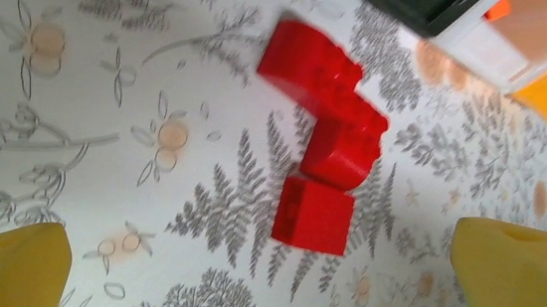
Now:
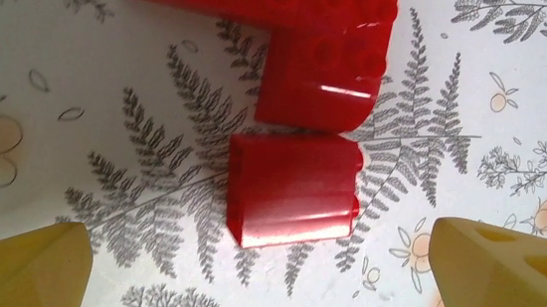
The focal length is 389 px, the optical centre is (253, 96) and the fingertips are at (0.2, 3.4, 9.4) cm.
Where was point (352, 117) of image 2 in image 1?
[353, 182]
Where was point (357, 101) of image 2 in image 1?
[360, 172]
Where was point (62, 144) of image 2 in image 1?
[203, 153]
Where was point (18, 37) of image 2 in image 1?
[203, 81]
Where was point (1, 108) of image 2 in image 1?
[181, 120]
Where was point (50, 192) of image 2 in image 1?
[188, 183]
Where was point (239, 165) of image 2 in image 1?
[298, 193]
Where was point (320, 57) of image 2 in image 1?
[351, 141]
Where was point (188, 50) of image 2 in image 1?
[278, 117]
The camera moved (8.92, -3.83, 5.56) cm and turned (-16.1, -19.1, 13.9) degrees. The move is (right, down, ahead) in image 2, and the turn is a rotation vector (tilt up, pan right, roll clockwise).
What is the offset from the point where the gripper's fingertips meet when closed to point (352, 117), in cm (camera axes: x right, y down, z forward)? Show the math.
Same point in image 1: (353, 182)
Lens distortion: small
With the camera's turn undone = (353, 182) rotated by (16.1, 19.1, -13.9) degrees = (515, 28)
Shift in x = 515 - 352 = 163 px
Pixels from centre = 515 - 253 = 262 px
Depth = (focal length * move right - pixels from centre * move ahead) / shift = (389 * 8.92 - 262 * 5.56) / 163 = (3469.88 - 1456.72) / 163 = 2013.16 / 163 = 12.4 cm
Right of the camera = (x - centre x) * depth / focal length = (352 - 253) * 12.4 / 389 = 3.2 cm
Down from the camera = (y - centre y) * depth / focal length = (117 - 96) * 12.4 / 389 = 0.7 cm
From the fingertips = (right, down, depth) - fingertips = (3.2, 0.7, 12.4) - (0.2, 3.4, 9.4) = (3.0, -2.7, 3.0) cm
Between the fingers? no
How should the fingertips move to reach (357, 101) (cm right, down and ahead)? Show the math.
Same point in image 1: (360, 172)
Lens distortion: small
With the camera's turn undone = (360, 172) rotated by (16.1, 19.1, -13.9) degrees = (523, 15)
Shift in x = 523 - 357 = 166 px
Pixels from centre = 523 - 253 = 270 px
Depth = (focal length * move right - pixels from centre * move ahead) / shift = (389 * 8.92 - 270 * 5.56) / 166 = (3469.88 - 1501.2) / 166 = 1968.68 / 166 = 11.9 cm
Right of the camera = (x - centre x) * depth / focal length = (357 - 253) * 11.9 / 389 = 3.2 cm
Down from the camera = (y - centre y) * depth / focal length = (101 - 96) * 11.9 / 389 = 0.2 cm
From the fingertips = (right, down, depth) - fingertips = (3.2, 0.2, 11.9) - (0.2, 3.4, 9.4) = (3.0, -3.2, 2.5) cm
Between the fingers? no
